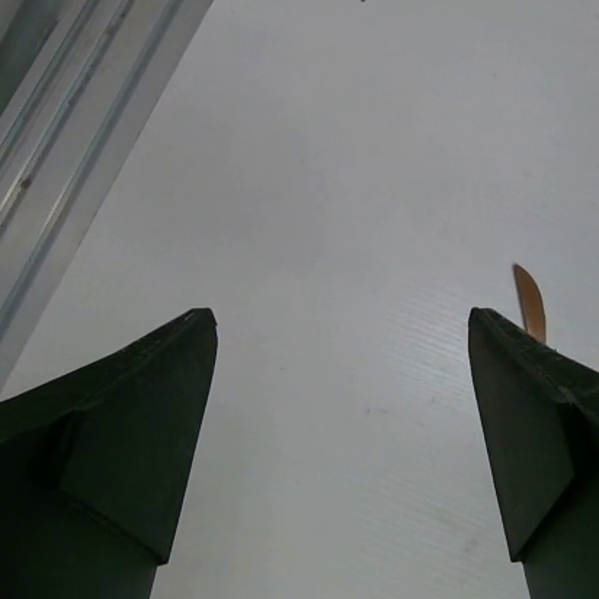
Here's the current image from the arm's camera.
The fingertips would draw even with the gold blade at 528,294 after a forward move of 0.134 m.
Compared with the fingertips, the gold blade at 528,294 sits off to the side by 0.116 m right.
